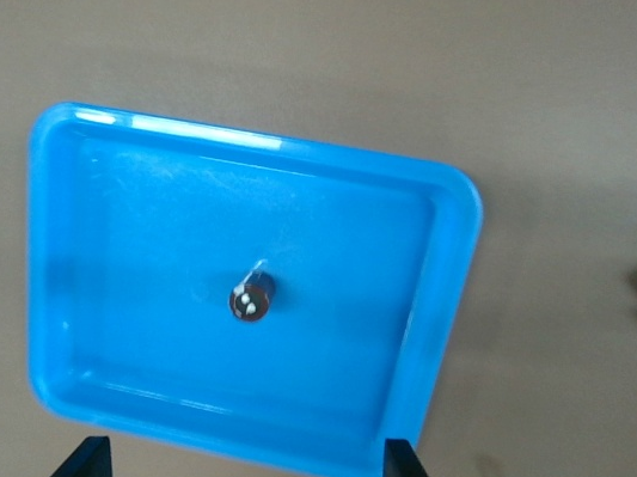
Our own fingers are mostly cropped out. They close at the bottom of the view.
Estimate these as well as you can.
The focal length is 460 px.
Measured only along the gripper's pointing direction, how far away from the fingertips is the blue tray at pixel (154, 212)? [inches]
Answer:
8.7
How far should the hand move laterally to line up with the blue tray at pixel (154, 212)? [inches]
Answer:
left by 3.5
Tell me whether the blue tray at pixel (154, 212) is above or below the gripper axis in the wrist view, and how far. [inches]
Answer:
up by 4.2
